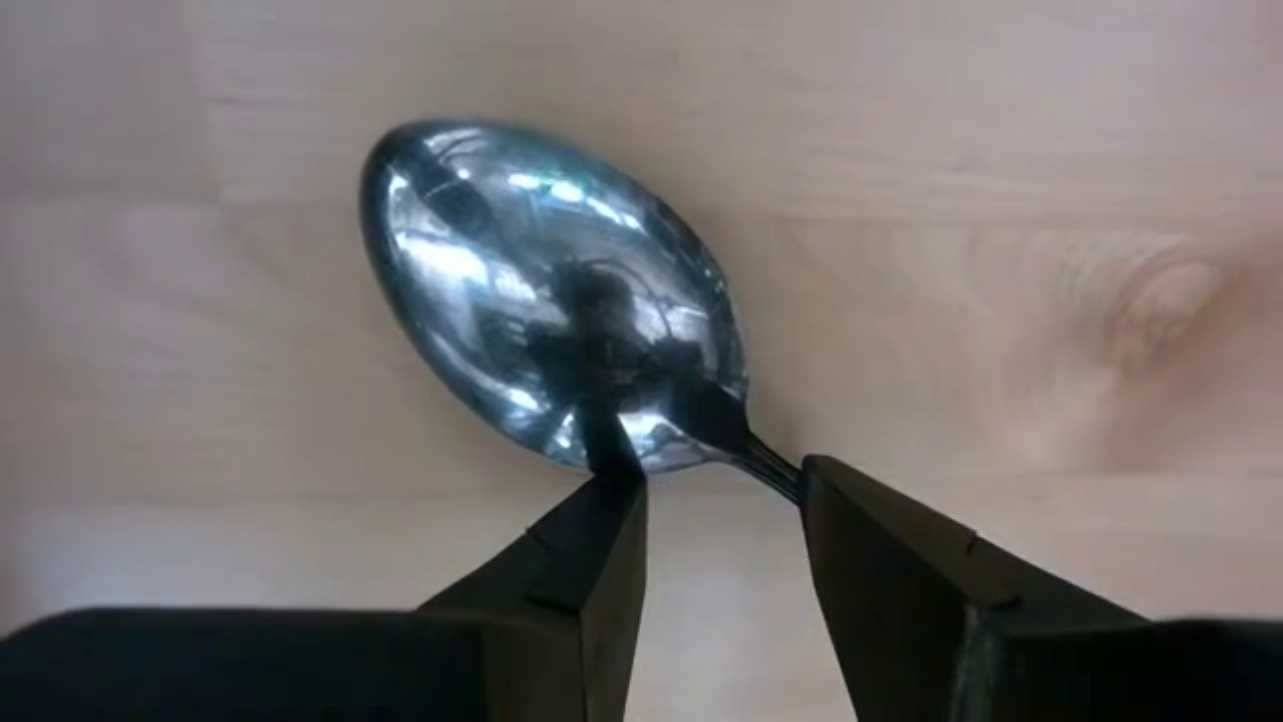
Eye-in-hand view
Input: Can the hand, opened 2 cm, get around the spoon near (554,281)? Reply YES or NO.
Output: NO
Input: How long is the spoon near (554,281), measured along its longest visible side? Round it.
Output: 7 cm
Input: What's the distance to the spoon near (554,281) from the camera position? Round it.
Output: 9 cm
